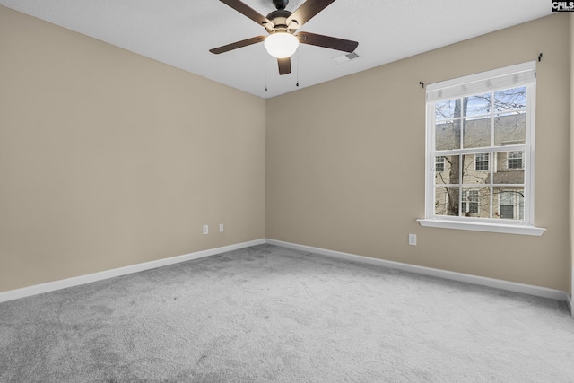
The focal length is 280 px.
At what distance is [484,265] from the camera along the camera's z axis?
2898mm

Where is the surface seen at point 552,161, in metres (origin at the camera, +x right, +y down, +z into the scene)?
(2.42, -0.28, 2.54)

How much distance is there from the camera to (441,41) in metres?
3.02

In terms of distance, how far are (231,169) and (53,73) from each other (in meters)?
2.37

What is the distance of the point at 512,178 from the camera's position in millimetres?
2861

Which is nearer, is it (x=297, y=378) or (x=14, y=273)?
(x=297, y=378)

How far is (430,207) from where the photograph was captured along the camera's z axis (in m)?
3.33

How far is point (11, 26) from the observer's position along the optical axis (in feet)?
8.21

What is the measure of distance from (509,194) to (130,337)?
11.9 feet

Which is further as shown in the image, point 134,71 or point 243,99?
point 243,99

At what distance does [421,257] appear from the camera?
3314 mm

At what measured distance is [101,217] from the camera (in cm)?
307

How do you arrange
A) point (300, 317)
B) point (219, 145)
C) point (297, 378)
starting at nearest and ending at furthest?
point (297, 378)
point (300, 317)
point (219, 145)

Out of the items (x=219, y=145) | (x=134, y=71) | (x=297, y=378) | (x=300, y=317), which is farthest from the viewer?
(x=219, y=145)

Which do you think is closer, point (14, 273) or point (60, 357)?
point (60, 357)

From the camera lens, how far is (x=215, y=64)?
3598 mm

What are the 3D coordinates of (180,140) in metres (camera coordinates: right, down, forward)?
(-1.44, -0.69, 3.79)

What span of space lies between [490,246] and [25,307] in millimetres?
4326

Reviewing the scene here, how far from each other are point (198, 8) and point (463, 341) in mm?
3306

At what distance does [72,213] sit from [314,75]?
11.0 ft

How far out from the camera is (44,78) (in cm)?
269

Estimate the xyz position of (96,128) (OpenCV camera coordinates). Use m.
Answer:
(-2.06, -0.68, 3.03)

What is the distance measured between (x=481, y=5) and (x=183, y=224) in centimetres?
399
